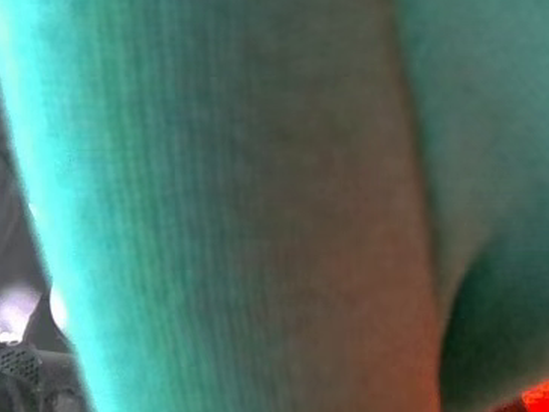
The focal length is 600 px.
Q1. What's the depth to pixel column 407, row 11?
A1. Somewhere near 5.8 cm.

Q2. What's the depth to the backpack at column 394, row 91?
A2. Somewhere near 5.8 cm.

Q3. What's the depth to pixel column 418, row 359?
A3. Somewhere near 6.4 cm.

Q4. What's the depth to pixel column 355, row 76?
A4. Somewhere near 5.6 cm.

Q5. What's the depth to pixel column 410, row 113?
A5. Somewhere near 6.0 cm.

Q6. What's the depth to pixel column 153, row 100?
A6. Somewhere near 5.3 cm.

